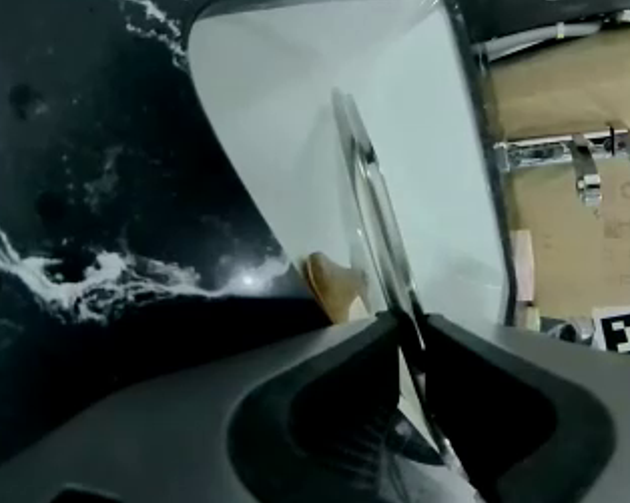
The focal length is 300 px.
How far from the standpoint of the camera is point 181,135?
6.2 cm

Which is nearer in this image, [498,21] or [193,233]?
[193,233]

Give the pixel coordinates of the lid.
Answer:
(368, 191)

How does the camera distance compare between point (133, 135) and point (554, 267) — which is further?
point (554, 267)

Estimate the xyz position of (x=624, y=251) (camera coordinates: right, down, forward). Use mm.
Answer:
(480, 33, 330)

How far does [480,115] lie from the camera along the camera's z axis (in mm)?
282

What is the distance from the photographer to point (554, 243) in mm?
418

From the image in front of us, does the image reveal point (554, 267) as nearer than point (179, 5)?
No

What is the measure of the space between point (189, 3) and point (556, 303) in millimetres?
689

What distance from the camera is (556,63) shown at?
297 mm

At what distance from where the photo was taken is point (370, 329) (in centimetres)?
9.6

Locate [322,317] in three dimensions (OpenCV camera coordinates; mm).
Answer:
(2, 24, 115)

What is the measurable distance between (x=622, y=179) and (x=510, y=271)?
0.722ft

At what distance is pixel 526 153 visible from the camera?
0.316 meters

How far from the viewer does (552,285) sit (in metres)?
0.472

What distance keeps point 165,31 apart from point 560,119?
0.461 meters

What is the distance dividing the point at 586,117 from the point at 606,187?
0.113m

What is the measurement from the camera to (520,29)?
327mm
